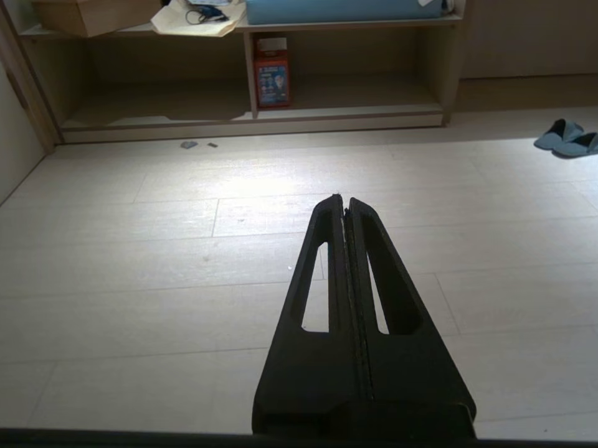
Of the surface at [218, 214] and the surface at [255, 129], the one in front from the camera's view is the surface at [218, 214].
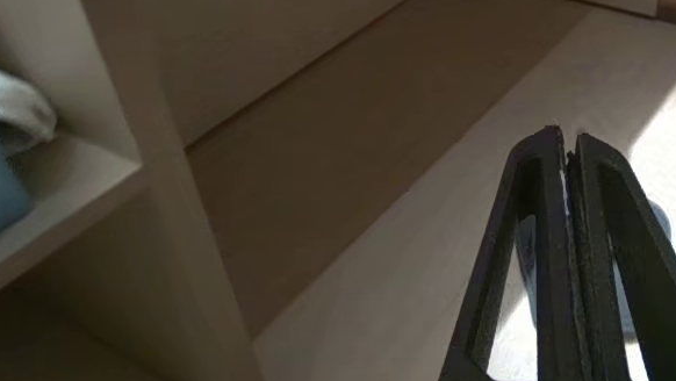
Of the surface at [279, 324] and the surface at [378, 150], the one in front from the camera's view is the surface at [279, 324].
